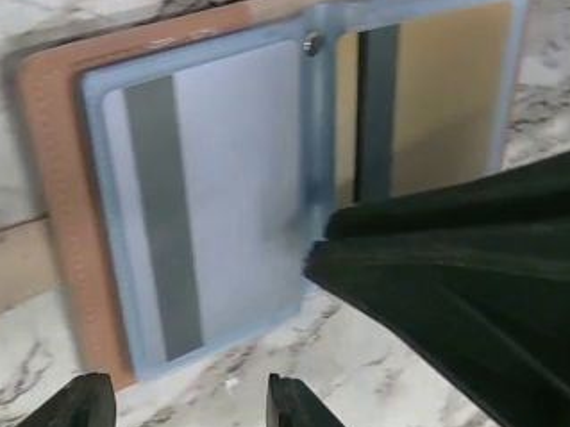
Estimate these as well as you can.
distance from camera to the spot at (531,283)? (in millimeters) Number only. 168
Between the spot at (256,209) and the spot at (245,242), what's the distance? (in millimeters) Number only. 10
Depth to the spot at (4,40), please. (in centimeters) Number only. 15.1
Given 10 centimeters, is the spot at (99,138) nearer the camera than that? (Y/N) N
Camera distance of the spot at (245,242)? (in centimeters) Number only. 20.1
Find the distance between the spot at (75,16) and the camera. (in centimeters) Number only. 15.8
